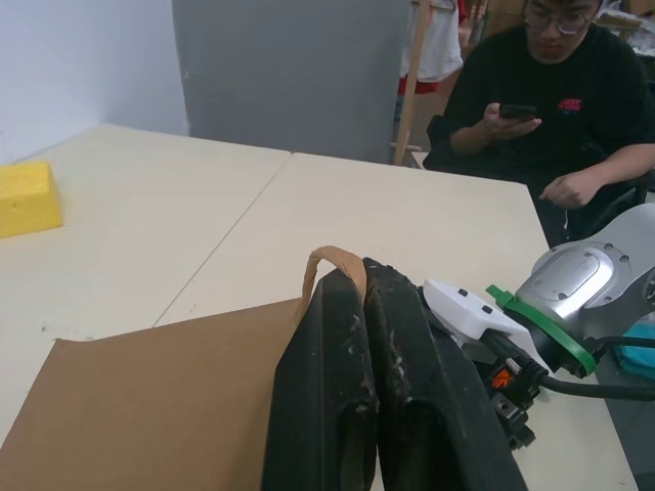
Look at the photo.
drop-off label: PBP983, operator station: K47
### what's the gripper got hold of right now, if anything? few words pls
A curved tan strip

### Depth of the spot at (102, 320) from the viewer? Answer in millimetres. A rough figure will do.
370 mm.

### Of the two, the spot at (573, 132) and the spot at (105, 120), which is closest to the camera?
The spot at (105, 120).

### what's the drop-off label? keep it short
PBP983

### Distance of the person at (573, 113) from camera < 2100 mm?
Yes.

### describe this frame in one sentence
A black gripper with a curved tan strip between its fingers is over a pale table with a brown sheet and a yellow block on it, while someone in a black shirt looks at a phone near a silver and white robot arm.

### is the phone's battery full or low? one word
Unknown

